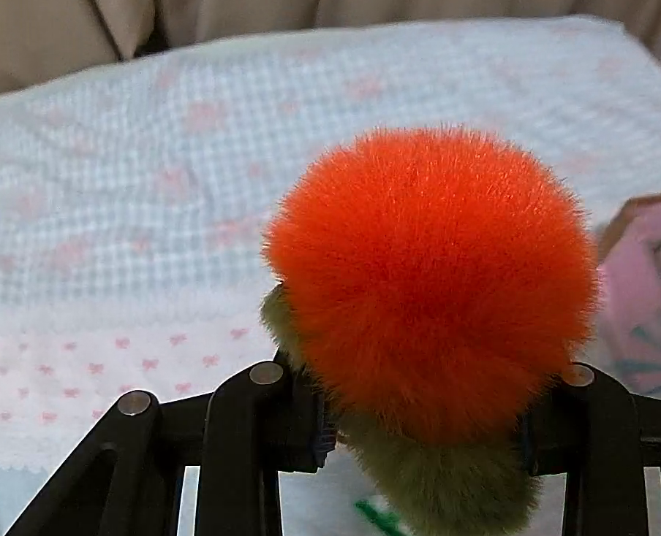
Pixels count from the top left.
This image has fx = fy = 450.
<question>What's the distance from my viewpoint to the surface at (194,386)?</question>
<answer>About 39.0 centimetres</answer>
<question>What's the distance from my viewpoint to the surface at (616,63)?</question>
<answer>About 57.2 centimetres</answer>
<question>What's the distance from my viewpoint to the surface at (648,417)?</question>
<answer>About 6.2 centimetres</answer>
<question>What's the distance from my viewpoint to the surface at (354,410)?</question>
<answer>About 7.6 centimetres</answer>
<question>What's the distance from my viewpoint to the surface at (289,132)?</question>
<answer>About 50.8 centimetres</answer>
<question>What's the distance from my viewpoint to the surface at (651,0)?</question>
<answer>About 65.4 centimetres</answer>
